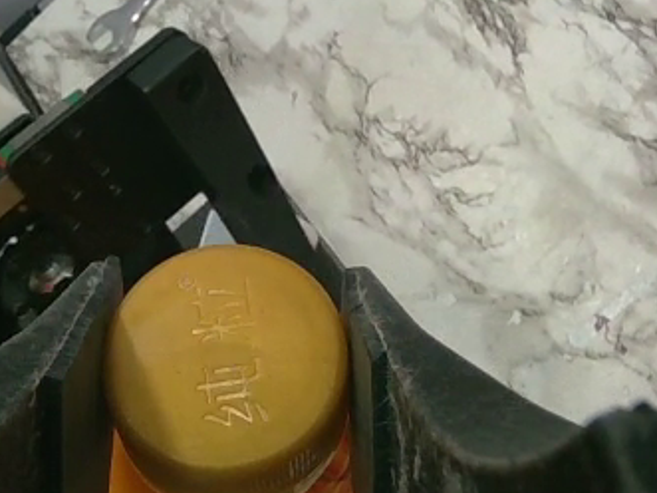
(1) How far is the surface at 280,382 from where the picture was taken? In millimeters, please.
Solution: 113
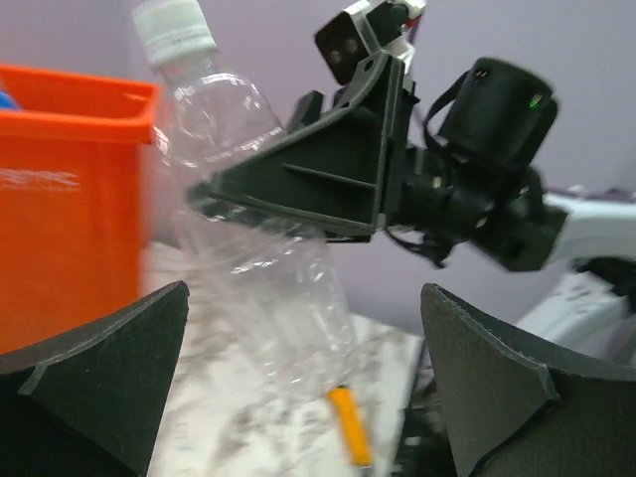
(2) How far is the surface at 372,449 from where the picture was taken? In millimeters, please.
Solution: 535
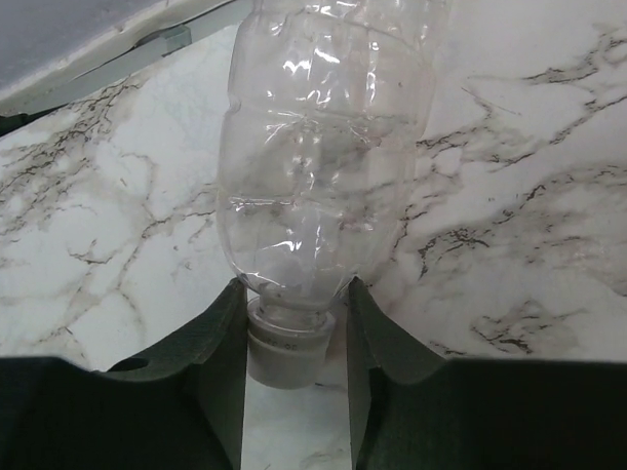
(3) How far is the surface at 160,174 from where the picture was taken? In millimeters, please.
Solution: 194
